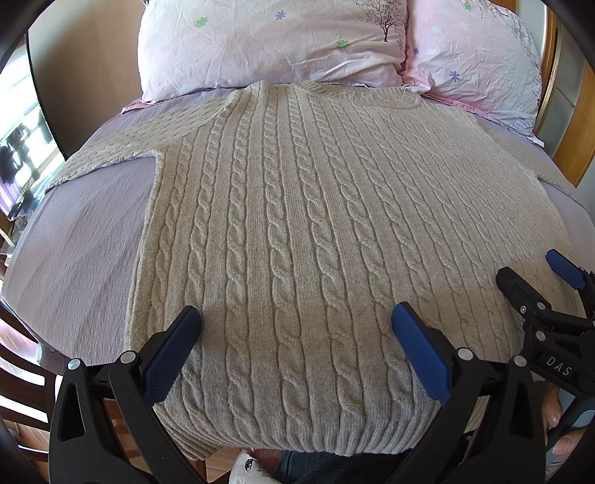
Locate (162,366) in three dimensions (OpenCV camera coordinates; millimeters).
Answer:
(-50, 46, 66)

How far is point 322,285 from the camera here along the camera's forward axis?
0.12 metres

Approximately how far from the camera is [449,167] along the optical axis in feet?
0.62

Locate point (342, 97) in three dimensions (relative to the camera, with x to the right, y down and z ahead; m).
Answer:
(0.068, -0.215, 0.286)

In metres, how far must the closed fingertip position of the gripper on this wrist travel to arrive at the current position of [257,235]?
0.05

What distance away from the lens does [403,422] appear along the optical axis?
7.7 centimetres

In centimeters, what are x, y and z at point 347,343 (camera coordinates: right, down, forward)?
(2.5, 4.9, 10.2)

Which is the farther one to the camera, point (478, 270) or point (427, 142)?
point (427, 142)

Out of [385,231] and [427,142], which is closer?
[385,231]

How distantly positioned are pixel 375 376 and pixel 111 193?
27.8 cm

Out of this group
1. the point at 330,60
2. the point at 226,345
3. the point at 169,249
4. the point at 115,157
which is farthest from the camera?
the point at 330,60

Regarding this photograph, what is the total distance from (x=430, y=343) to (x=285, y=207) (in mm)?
120

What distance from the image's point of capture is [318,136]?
21.0cm

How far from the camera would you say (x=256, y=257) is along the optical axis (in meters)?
0.13

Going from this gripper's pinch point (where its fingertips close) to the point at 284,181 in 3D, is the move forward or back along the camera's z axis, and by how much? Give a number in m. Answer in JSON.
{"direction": "forward", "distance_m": 0.038}

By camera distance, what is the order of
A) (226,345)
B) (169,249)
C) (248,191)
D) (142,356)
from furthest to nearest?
(248,191), (169,249), (226,345), (142,356)

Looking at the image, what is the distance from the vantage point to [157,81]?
0.30 meters

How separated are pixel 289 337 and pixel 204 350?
44 mm

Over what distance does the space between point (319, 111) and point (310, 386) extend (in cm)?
27.5

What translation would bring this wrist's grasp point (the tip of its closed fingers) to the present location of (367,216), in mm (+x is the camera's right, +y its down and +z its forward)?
(48, -53, 18)

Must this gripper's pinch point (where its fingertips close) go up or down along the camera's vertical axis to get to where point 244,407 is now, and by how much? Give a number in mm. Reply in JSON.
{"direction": "down", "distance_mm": 42}

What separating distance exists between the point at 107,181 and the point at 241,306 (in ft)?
0.79

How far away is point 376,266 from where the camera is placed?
127 mm

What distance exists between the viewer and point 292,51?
28.0cm

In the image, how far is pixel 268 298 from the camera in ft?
0.38

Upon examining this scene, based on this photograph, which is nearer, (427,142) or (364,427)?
(364,427)

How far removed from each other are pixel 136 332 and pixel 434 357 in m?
0.14
